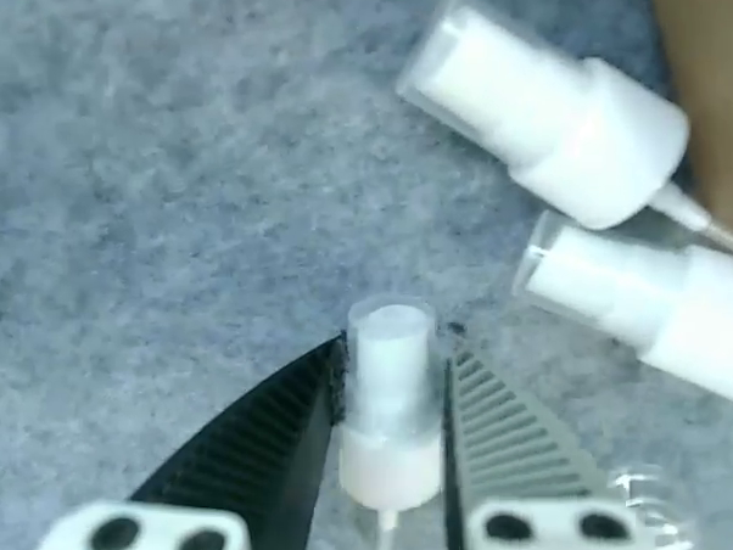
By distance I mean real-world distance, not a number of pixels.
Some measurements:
The point at (x=718, y=78) to the point at (x=123, y=150), how far? Tell me briefly.
=> Around 0.100 metres, point to point.
The point at (x=451, y=242) to the point at (x=184, y=280), how far? Tell me briefly.
=> Around 0.057 metres, point to point.
The point at (x=554, y=82) to the point at (x=296, y=119), how far? Tell me briefly.
=> Around 0.045 metres, point to point.
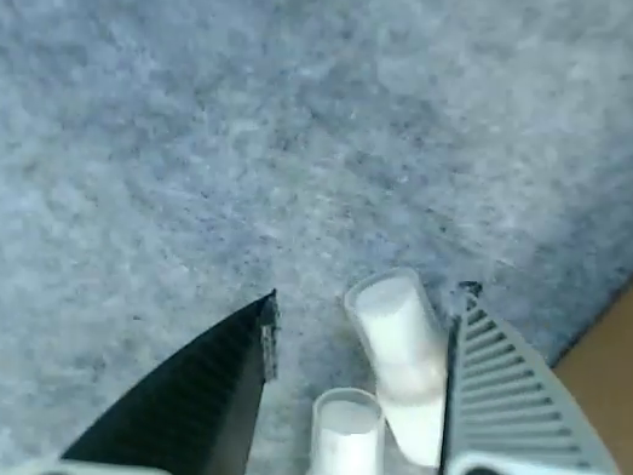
The point at (x=263, y=350) to the point at (x=531, y=165), how far? Tell me briefly.
=> Around 0.071 metres, point to point.
The point at (x=154, y=328) to the point at (x=610, y=246), how far? Tell me briefly.
=> Around 0.107 metres, point to point.
The point at (x=289, y=233) to the point at (x=86, y=462), how far? Tell me briefly.
=> Around 0.062 metres, point to point.
